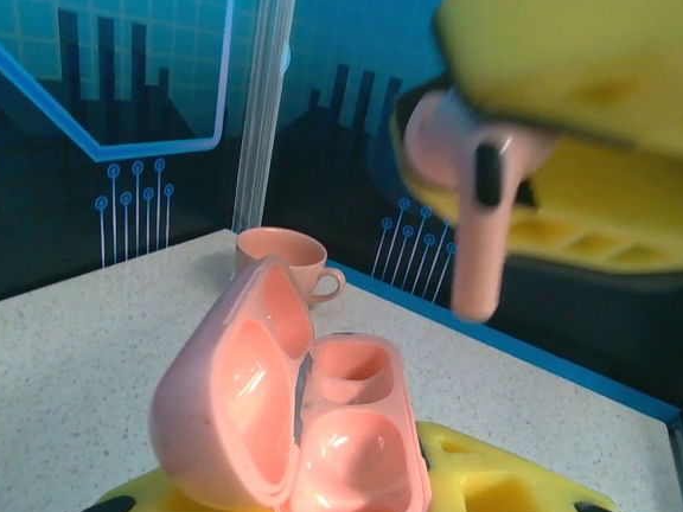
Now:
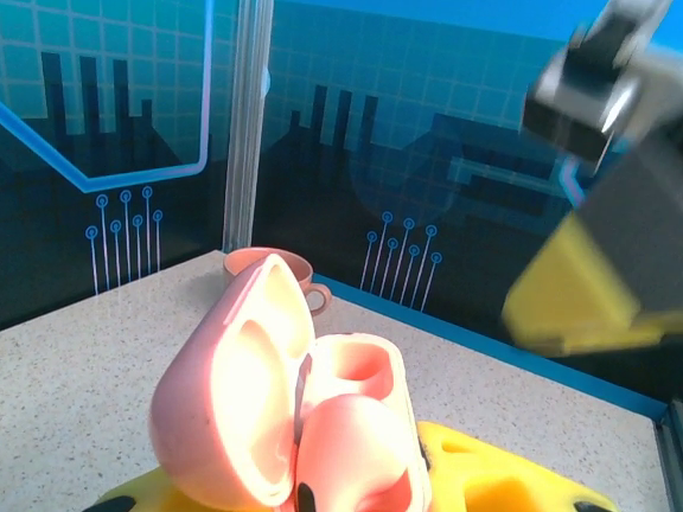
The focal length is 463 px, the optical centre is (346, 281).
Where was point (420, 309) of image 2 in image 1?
[432, 300]
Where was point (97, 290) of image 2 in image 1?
[104, 263]
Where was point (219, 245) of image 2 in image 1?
[229, 225]
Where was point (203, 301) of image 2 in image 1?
[212, 280]
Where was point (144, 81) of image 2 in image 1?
[162, 48]
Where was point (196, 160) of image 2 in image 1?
[210, 135]
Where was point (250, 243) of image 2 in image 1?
[261, 224]
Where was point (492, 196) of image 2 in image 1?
hidden
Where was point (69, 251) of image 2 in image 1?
[77, 221]
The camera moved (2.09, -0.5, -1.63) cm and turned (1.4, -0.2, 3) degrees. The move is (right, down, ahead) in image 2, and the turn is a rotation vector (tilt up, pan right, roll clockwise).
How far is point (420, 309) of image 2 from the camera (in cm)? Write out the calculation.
Same point in image 1: (432, 300)
Lens distortion: small
With the camera's turn undone = (432, 300) rotated by (-1.4, 0.2, -3) degrees = (435, 307)
Shift in x = 435 - 420 = 15 px
Pixels from centre = 435 - 346 = 89 px
Depth = (focal length * move right - pixels from centre * move ahead) / shift = (463 * 2.09 - 89 * (-1.63)) / 15 = (967.67 - (-145.07)) / 15 = 1112.74 / 15 = 74.2 cm
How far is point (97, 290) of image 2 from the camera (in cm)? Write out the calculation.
Same point in image 1: (104, 263)
Lens distortion: small
With the camera's turn undone = (104, 263) rotated by (-1.4, 0.2, -3) degrees = (106, 287)
Shift in x = 106 - 97 = 9 px, too small to triangulate
Estimated depth ≈ 63.4 cm
